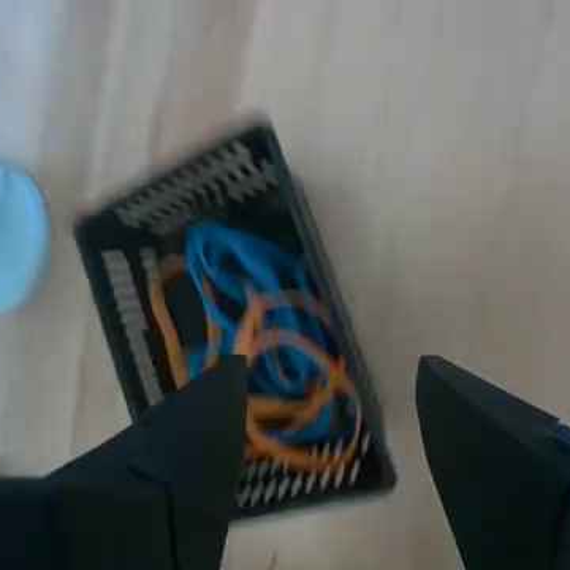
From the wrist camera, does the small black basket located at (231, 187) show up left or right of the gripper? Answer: left
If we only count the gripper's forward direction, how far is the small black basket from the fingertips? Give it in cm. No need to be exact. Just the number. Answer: 15
